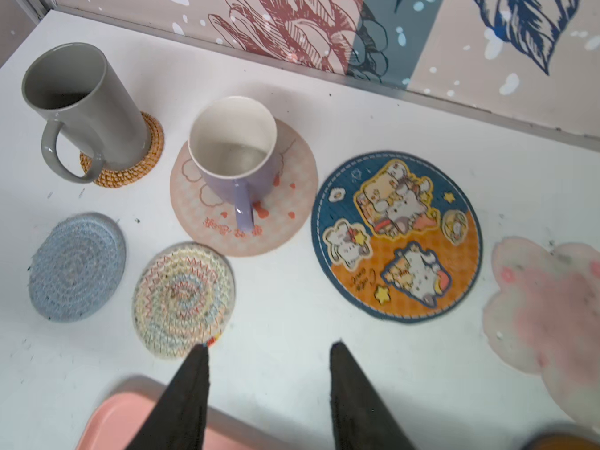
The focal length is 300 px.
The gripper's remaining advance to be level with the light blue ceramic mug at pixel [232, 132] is 27.7 cm.
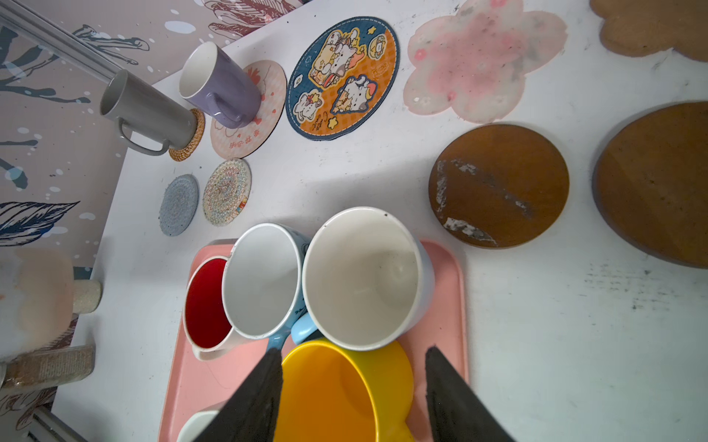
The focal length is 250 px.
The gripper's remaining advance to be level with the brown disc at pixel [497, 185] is 14.8 cm.
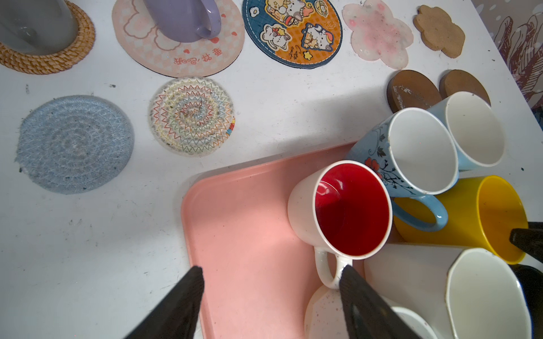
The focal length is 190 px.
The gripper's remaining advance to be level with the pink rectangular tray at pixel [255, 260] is 9.0 cm.
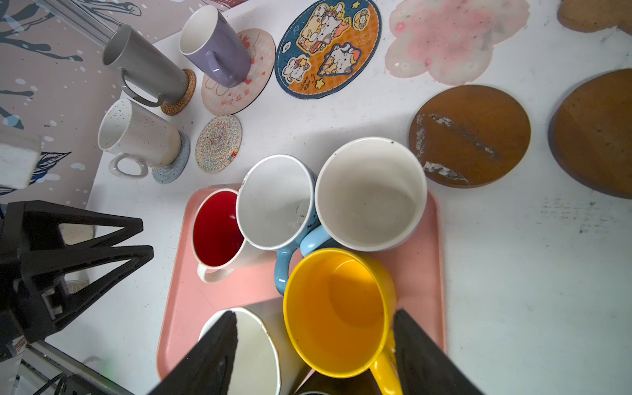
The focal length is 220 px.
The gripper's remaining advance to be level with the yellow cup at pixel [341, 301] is 11.0 cm.
